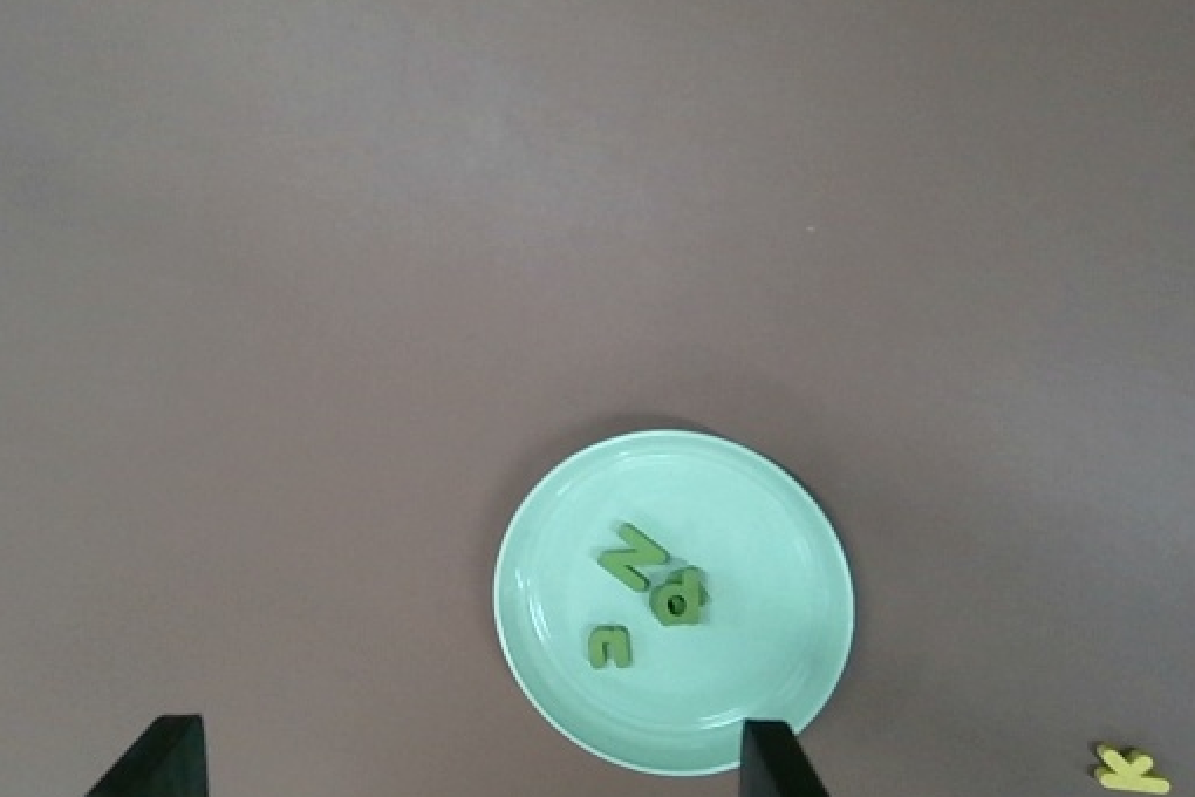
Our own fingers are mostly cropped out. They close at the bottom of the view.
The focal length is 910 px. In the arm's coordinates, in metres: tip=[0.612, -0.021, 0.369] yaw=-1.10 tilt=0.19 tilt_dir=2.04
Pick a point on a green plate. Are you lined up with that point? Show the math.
Green plate: pixel (769, 561)
Spot straight below the gripper: (636, 477)
Gap right in the image ≈ 0.075 m
Gap up in the image ≈ -0.048 m
Image right, in the arm's axes = (cos(yaw), sin(yaw)) = (cos(-1.10), sin(-1.10)) = (0.454, -0.891)
Image up, in the arm's axes = (-sin(yaw), cos(yaw)) = (0.891, 0.454)
Move = gap right · image right + gap up · image up = 0.075 · (0.454, -0.891) + (-0.048) · (0.891, 0.454) = (-0.009, -0.089) m
New position = tip + move = (0.612, -0.021) + (-0.009, -0.089) = (0.603, -0.110) m
Length of the move = √((-0.009)² + (-0.089)²) = 0.089 m
Lined up (within 0.02 m)? 0.089 ≥ 0.02, so no
